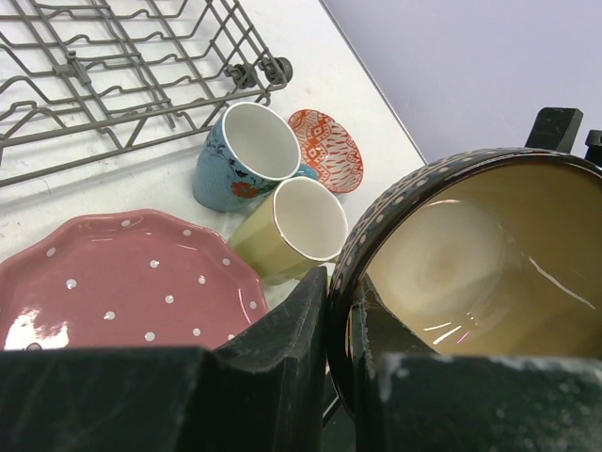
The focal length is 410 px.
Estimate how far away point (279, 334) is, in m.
0.085
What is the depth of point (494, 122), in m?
0.742
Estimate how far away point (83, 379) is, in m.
0.033
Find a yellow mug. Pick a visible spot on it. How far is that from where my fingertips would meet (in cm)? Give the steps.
Where the fingertips would meet: at (342, 277), depth ≈ 14.9 cm
Yellow mug: at (271, 244), depth ≈ 34.7 cm
Forward = object depth − fingertip depth = 34.7 − 14.9 = 19.8 cm
Right of the fingertips ≈ -6.7 cm
Down from the fingertips ≈ -0.6 cm
Distance = √(forward² + right² + down²) = √(19.8² + (-6.7)² + (-0.6)²) = 20.9 cm
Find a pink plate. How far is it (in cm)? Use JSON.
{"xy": [134, 278], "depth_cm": 30.6}
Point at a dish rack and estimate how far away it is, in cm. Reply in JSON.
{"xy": [83, 70], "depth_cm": 38.6}
